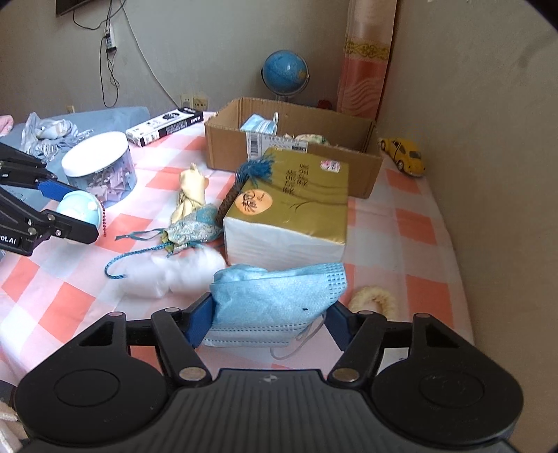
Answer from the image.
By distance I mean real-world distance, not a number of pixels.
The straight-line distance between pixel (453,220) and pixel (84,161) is 47.8 centimetres.
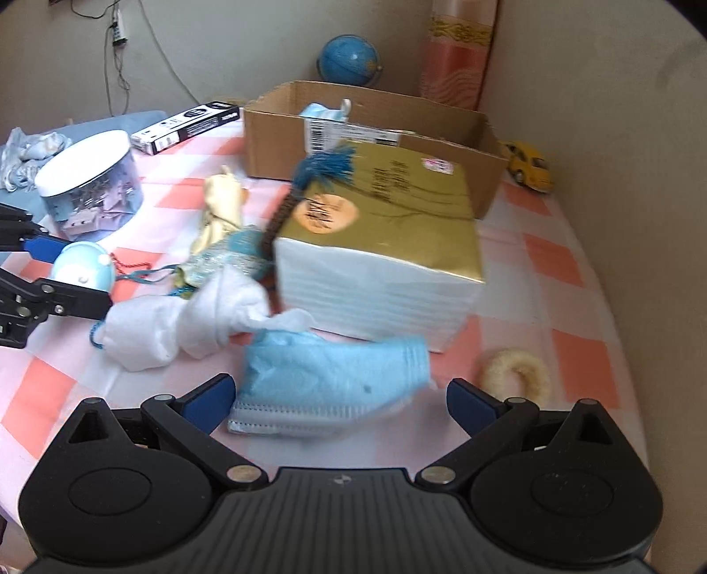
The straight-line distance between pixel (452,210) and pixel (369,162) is 6.4 centimetres.
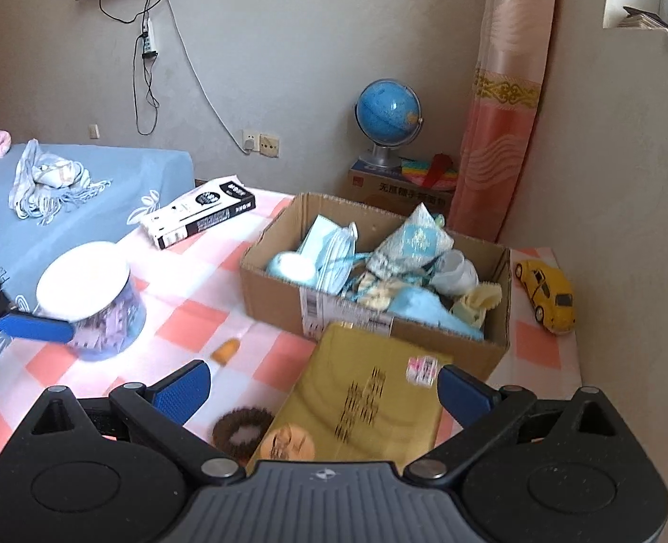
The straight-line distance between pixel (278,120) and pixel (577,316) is 124.0 centimetres.
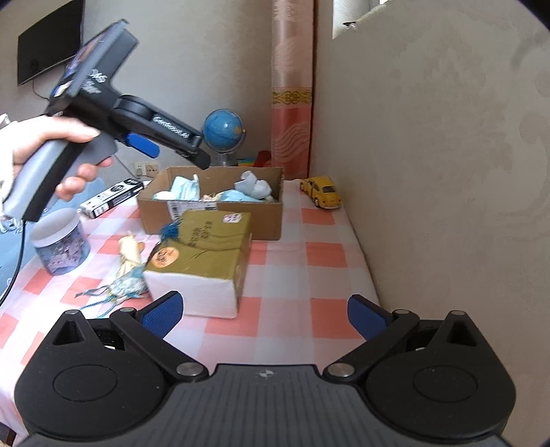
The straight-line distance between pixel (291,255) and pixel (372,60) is 31.9 centimetres.
